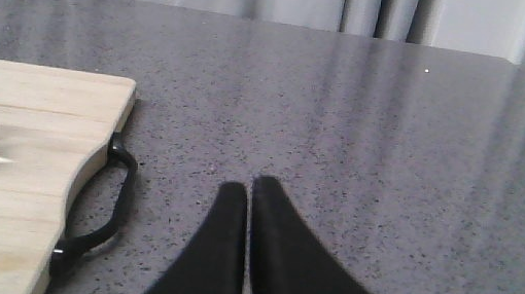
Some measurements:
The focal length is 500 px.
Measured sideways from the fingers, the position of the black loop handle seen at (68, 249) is 7.7cm to the left.
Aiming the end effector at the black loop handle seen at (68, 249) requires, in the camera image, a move down.
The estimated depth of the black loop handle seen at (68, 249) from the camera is 21.2cm.
